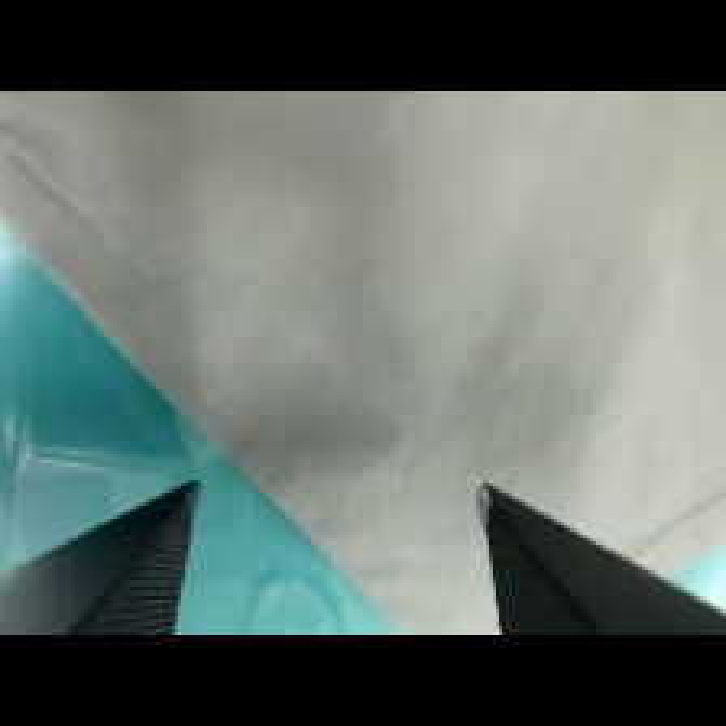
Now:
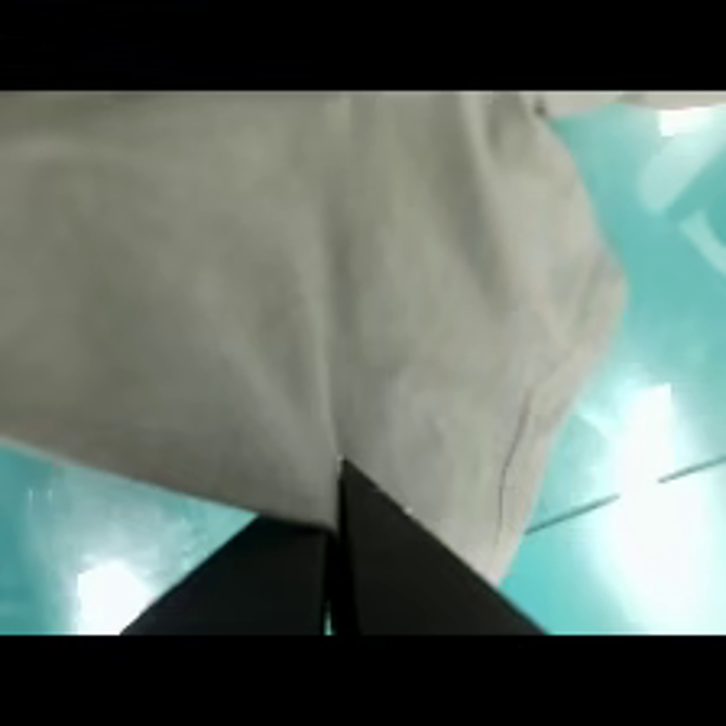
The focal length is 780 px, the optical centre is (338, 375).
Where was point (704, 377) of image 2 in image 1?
out of view
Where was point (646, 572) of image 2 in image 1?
out of view
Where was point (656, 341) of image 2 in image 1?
out of view
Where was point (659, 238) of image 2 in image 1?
out of view
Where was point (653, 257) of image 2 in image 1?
out of view
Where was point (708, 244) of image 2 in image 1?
out of view
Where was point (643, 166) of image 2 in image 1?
out of view
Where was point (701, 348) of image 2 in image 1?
out of view
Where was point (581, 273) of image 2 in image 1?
out of view
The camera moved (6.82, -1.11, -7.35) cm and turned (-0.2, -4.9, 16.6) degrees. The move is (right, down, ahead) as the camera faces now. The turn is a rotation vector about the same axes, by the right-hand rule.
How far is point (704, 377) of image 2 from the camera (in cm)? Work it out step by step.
In image 1: out of view, so can't triangulate
Depth ~ 33.3 cm
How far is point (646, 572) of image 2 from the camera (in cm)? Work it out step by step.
In image 1: out of view, so can't triangulate
Depth ~ 36.8 cm
